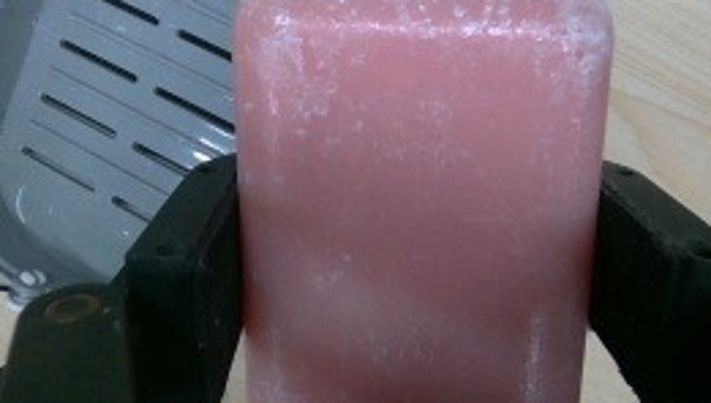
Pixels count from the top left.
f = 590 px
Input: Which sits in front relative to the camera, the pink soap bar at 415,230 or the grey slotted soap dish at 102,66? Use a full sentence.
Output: Weighing the pink soap bar at 415,230 against the grey slotted soap dish at 102,66 for camera distance, the nearer is the pink soap bar.
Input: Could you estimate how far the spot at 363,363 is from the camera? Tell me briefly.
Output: The spot at 363,363 is at a depth of 8.3cm.
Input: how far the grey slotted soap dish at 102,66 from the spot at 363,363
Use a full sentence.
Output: The straight-line distance between the grey slotted soap dish at 102,66 and the spot at 363,363 is 11.7cm.
